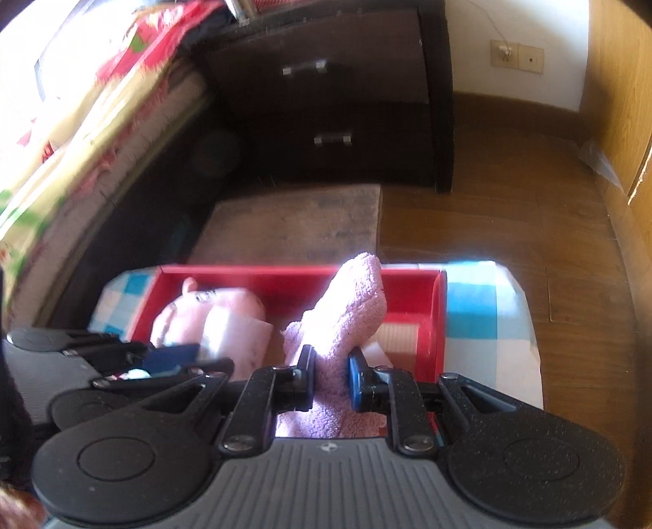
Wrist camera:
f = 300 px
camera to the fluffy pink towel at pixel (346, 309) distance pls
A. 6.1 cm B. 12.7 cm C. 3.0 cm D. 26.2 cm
B
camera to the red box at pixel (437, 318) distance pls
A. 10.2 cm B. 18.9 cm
B
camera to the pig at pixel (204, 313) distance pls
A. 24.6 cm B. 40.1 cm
A
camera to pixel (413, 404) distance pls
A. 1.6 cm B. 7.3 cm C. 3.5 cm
B
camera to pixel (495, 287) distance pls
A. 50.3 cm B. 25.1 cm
B
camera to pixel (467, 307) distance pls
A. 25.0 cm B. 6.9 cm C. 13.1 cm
A
